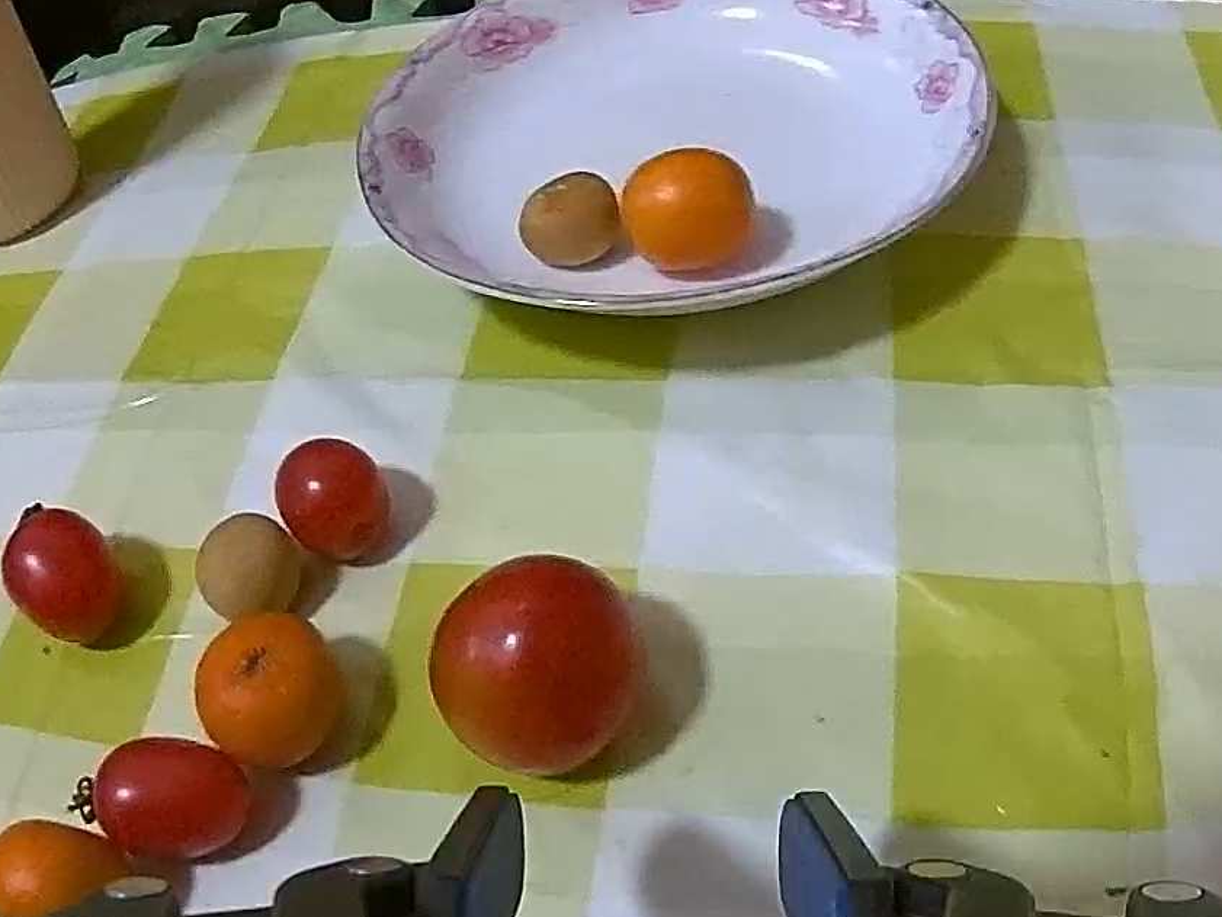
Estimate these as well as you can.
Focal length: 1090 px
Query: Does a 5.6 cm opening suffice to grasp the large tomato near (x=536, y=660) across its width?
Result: Yes.
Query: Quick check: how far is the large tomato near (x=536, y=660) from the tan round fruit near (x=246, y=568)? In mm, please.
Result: Estimated: 84 mm.
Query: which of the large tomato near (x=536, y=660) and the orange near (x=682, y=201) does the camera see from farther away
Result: The orange, I'd say.
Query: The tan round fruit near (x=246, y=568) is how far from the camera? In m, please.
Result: Somewhere near 0.234 m.
